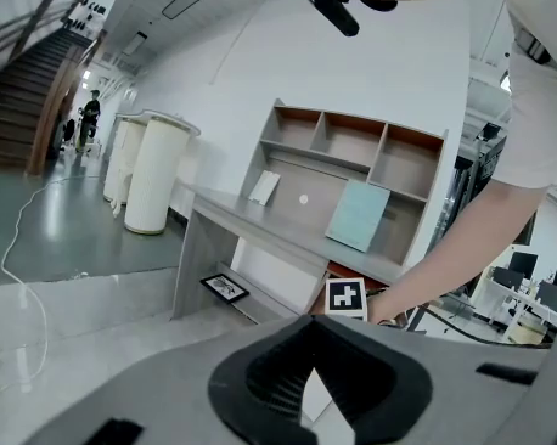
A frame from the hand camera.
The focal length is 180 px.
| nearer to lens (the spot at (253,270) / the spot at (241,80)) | The spot at (253,270) |
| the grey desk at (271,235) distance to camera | 556 mm |
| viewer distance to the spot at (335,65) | 889 mm |
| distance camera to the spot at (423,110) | 650 mm |
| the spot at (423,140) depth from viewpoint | 606 mm |
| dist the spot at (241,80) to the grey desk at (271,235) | 1403 mm |
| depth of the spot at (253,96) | 1189 mm |
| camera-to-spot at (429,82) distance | 621 mm |
